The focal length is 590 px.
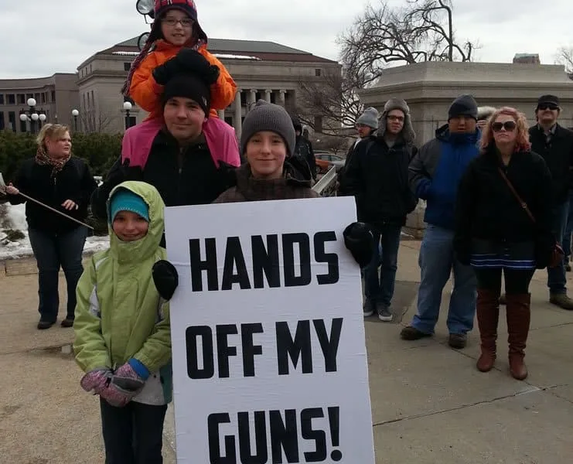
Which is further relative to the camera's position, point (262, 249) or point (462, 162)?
point (462, 162)

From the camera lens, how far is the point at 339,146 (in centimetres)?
4678

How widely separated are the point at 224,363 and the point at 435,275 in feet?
10.1

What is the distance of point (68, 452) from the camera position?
3.25 meters

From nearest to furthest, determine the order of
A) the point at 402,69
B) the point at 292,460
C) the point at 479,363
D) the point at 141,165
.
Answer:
1. the point at 292,460
2. the point at 141,165
3. the point at 479,363
4. the point at 402,69

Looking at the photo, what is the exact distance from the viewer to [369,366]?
14.5ft

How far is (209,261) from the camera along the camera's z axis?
2244 millimetres

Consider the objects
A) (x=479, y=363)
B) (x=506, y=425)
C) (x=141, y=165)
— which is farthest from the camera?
(x=479, y=363)

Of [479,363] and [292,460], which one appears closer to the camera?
[292,460]

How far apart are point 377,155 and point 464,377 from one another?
2194mm

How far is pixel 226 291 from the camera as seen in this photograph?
2.24 metres

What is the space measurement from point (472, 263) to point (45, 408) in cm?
307

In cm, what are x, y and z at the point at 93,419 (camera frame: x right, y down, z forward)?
(-119, 115, 363)

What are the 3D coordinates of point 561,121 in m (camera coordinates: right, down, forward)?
(4.55, -1.84, 9.81)

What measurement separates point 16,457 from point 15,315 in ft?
10.3

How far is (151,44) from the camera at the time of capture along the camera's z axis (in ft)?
10.1

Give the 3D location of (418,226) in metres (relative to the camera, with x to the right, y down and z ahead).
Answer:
(2.17, -0.10, 9.72)

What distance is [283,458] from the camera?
219 centimetres

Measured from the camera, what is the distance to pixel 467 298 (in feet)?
15.8

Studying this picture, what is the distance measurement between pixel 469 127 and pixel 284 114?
2.65m

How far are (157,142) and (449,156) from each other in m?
2.84

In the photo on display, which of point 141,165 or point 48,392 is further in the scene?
point 48,392

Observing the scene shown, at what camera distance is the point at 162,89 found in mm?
2721
